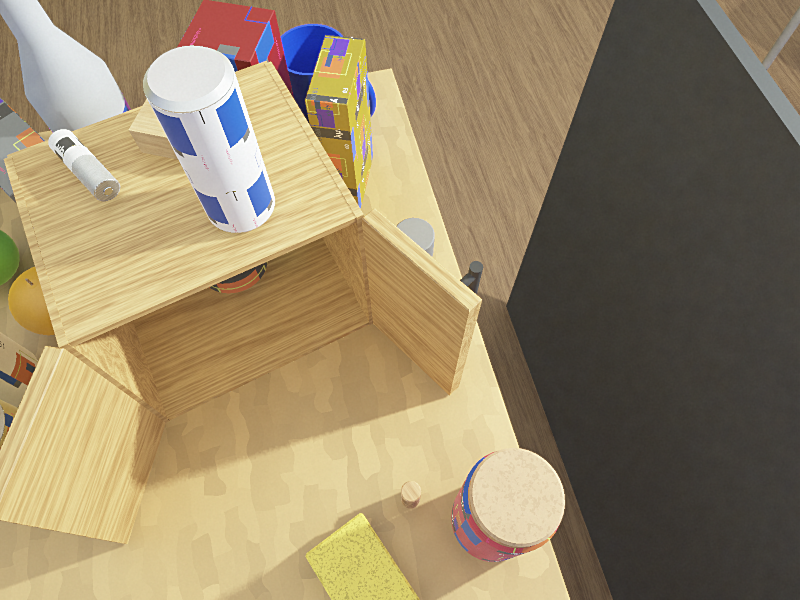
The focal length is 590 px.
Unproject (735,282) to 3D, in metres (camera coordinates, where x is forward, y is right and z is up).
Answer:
(0.703, 0.397, 0.021)

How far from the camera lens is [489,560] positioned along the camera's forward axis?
0.52 m

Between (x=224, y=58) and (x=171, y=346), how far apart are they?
1.182ft

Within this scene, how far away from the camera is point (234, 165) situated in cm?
38.8

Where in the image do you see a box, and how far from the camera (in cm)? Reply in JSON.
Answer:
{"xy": [343, 110], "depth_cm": 55.6}

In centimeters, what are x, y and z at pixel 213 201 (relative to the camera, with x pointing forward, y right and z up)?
(41.6, -13.1, 6.9)

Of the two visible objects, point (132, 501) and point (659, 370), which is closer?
point (132, 501)

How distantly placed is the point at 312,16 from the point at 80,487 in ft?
7.04

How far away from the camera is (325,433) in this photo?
1.937 ft

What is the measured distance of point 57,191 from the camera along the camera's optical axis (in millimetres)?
474

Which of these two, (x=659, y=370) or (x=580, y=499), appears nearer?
(x=659, y=370)

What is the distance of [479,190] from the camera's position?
1.87 meters

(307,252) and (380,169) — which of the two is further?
(380,169)

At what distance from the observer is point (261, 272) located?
25.62 inches

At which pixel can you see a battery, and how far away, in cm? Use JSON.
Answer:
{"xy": [84, 165], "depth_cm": 45.9}

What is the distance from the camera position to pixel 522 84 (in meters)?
2.07

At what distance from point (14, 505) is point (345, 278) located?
1.205 feet

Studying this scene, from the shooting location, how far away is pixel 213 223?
0.45m

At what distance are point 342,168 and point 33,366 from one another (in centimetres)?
37.6
